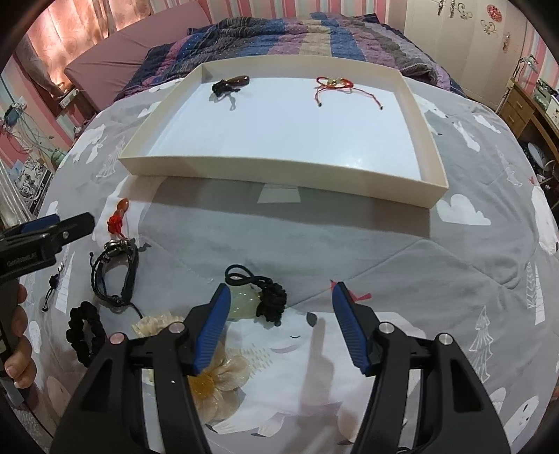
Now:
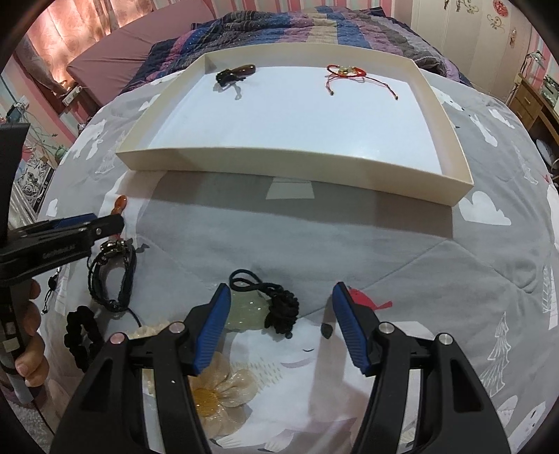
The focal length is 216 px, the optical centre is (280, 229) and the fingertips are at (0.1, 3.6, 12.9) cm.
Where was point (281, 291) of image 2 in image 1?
[271, 284]
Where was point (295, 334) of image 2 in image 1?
[283, 322]
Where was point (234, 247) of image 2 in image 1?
[230, 246]
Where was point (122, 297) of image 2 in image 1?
[125, 292]
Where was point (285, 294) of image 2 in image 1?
[274, 286]
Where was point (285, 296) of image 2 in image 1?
[275, 288]
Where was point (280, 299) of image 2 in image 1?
[269, 290]
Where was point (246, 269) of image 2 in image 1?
[240, 264]
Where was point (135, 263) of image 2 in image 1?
[137, 261]
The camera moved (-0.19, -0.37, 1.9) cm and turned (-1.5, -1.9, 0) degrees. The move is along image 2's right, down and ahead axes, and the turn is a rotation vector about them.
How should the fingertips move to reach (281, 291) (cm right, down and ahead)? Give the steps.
Match in image 1: (271, 284)
Lens distortion: small
Without the rotation = (271, 284) rotated by (1.5, 1.9, 0) degrees = (278, 278)
Parallax in y = 278 − 291 = -13 px
Pixels from centre = 278 − 229 = 49 px
Depth = (focal length × move down − pixels from centre × move ahead) ÷ parallax = (216 × (-0.37) − 49 × 1.9) ÷ (-13) = (-79.92 − 93.1) ÷ (-13) = -173.02 ÷ (-13) = 13.3 cm
Right of the camera ≈ 0.1 cm
Down from the camera ≈ 4.0 cm
Offset = (right, down, depth) − fingertips = (0.1, 4.0, 13.3) − (0.1, 3.6, 12.9) = (0.0, 0.4, 0.4) cm
Is that point where the fingertips would close? yes
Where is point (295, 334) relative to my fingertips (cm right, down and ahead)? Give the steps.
Match in image 1: (283, 322)
Lens distortion: small
Without the rotation = (283, 322) rotated by (1.5, 1.9, 0) degrees = (290, 315)
Parallax in y = 315 − 334 = -19 px
Pixels from centre = 315 − 229 = 86 px
Depth = (focal length × move down − pixels from centre × move ahead) ÷ parallax = (216 × (-0.37) − 86 × 1.9) ÷ (-19) = (-79.92 − 163.4) ÷ (-19) = -243.32 ÷ (-19) = 12.8 cm
Right of the camera ≈ 1.0 cm
Down from the camera ≈ 6.8 cm
Offset = (right, down, depth) − fingertips = (1.0, 6.8, 12.8) − (0.1, 3.6, 12.9) = (0.9, 3.2, -0.1) cm
Is that point where the fingertips would close? no
